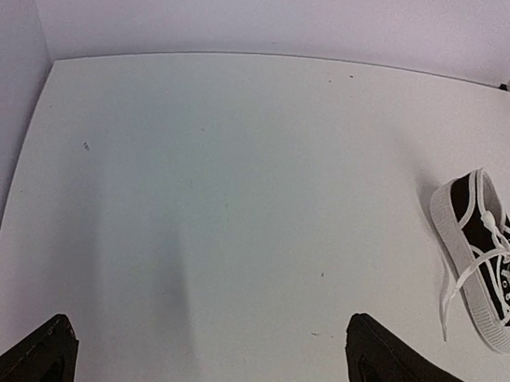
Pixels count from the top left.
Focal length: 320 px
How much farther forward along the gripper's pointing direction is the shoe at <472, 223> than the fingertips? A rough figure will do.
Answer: 0.17 meters
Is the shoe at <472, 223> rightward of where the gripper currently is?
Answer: Yes
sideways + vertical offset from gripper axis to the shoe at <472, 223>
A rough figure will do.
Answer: Right 0.30 meters, down 0.08 meters
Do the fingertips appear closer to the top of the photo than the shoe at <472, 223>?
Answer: No
